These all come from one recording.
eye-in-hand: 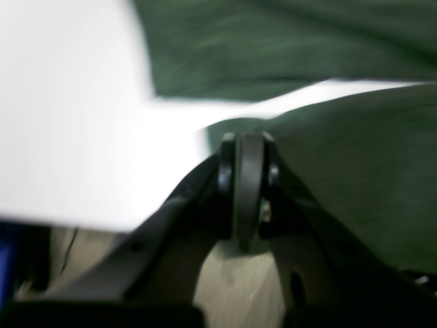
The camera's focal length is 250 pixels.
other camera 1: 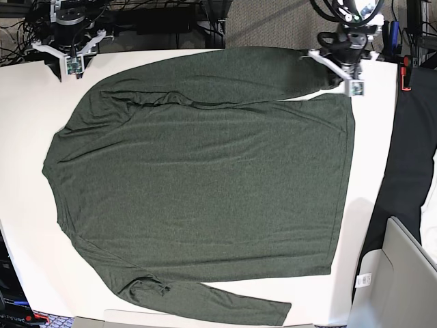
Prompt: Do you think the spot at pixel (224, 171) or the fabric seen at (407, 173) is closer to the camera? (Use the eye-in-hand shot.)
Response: The spot at pixel (224, 171) is closer to the camera.

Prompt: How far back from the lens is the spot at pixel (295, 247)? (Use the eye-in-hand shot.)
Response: Close to 0.075 m.

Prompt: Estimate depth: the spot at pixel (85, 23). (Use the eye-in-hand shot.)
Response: Looks like 0.169 m.

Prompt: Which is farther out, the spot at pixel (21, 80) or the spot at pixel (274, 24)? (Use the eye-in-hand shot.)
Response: The spot at pixel (21, 80) is more distant.

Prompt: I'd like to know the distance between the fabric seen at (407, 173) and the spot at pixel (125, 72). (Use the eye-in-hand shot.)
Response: roughly 0.184 m

